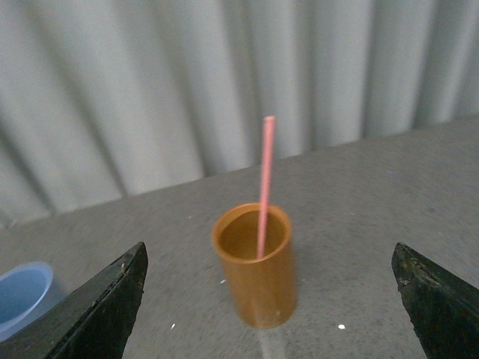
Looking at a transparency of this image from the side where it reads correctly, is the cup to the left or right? left
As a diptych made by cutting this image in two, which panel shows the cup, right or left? left
